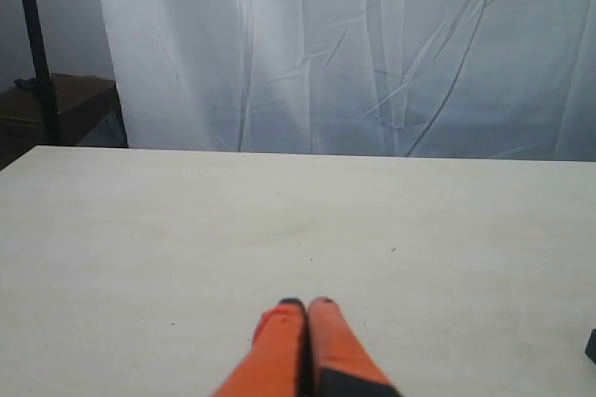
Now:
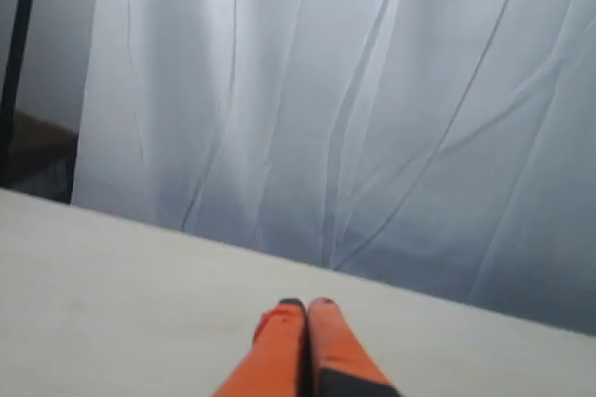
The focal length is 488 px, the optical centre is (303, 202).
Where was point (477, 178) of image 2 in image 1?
[542, 18]
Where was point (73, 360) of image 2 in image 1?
[159, 278]
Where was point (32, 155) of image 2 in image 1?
[81, 112]
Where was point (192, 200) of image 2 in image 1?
[241, 119]
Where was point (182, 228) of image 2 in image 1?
[238, 149]
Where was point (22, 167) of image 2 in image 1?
[75, 125]
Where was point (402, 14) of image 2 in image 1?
out of view
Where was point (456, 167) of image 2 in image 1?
[516, 11]
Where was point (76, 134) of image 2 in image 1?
[114, 81]
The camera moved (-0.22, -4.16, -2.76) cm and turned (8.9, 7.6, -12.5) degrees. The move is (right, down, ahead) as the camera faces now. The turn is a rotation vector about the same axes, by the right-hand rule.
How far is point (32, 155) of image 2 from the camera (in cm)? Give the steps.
Same point in image 1: (81, 112)
Lens distortion: small
Without the rotation = (81, 112) rotated by (-8.9, -7.6, 12.5) degrees = (23, 130)
Disparity in y = 130 - 155 = -25 px
Pixels from centre = 130 - 202 = -72 px
Depth = (focal length * move down - pixels from centre * move ahead) / disparity = (488 * (-4.16) - (-72) * (-2.76)) / (-25) = (-2030.08 - 198.72) / (-25) = -2228.8 / (-25) = 89.2 cm
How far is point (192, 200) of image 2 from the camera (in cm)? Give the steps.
Same point in image 1: (241, 119)
Lens distortion: small
Without the rotation = (241, 119) rotated by (-8.9, -7.6, 12.5) degrees = (187, 175)
Disparity in y = 175 - 200 = -25 px
Pixels from centre = 175 - 202 = -27 px
Depth = (focal length * move down - pixels from centre * move ahead) / disparity = (488 * (-4.16) - (-27) * (-2.76)) / (-25) = (-2030.08 - 74.52) / (-25) = -2104.6 / (-25) = 84.2 cm
